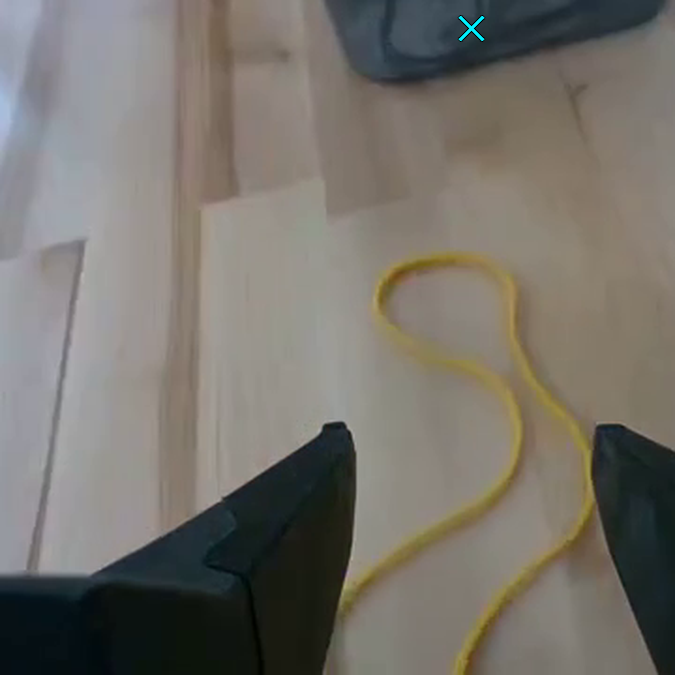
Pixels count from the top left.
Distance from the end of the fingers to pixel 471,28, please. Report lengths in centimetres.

~16.3 centimeters.

